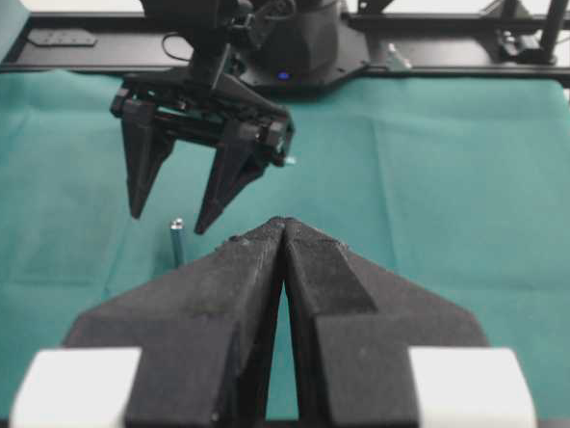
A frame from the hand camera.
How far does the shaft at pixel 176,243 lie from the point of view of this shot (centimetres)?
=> 49.1 centimetres
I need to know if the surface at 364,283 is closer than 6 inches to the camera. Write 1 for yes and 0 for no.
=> 1
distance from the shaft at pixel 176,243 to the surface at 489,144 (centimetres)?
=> 36.4 centimetres
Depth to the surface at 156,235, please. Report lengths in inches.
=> 21.3 inches
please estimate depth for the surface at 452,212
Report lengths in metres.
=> 0.571 metres
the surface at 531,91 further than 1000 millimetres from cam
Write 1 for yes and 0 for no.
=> 0
